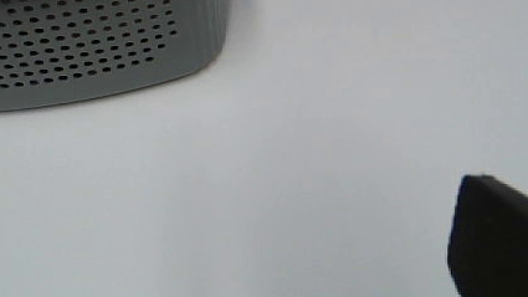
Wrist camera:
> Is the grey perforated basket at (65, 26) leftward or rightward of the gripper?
left
